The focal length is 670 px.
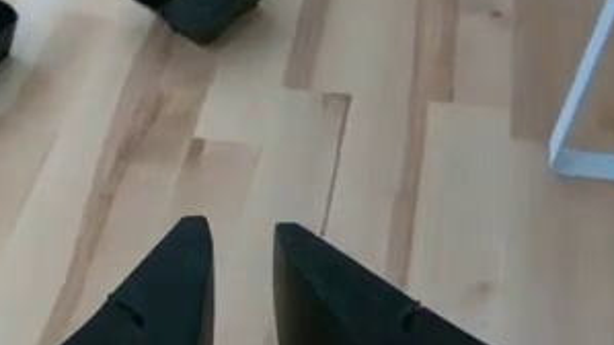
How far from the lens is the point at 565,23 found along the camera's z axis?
1.401ft

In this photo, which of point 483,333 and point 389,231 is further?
point 389,231

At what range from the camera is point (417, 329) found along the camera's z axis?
74 mm

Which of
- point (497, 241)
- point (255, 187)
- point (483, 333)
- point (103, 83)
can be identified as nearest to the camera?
point (483, 333)

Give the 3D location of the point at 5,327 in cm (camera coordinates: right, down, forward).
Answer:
(-16.0, 8.3, 33.5)

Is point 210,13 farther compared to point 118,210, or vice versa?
point 210,13

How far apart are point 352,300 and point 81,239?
1.025 feet

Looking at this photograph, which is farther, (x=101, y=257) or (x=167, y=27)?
(x=167, y=27)

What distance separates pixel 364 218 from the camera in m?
0.362

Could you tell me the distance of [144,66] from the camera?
430 millimetres

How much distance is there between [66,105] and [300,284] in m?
0.367

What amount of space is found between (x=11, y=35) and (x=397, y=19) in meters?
0.260

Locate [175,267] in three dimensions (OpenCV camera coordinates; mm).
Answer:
(-17, 12, 86)

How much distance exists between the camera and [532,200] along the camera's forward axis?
363 mm

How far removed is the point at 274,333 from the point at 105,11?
270 mm

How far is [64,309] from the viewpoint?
1.116ft

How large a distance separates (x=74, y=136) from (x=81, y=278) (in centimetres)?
9.9

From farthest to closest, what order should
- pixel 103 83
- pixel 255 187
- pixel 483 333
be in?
1. pixel 103 83
2. pixel 255 187
3. pixel 483 333

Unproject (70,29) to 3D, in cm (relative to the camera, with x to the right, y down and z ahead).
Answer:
(-17.0, -10.3, 45.5)

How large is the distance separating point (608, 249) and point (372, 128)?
13.0 centimetres

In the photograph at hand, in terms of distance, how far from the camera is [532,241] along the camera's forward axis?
35.1cm

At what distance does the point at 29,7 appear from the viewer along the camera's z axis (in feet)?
1.545

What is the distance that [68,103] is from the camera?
1.369 feet
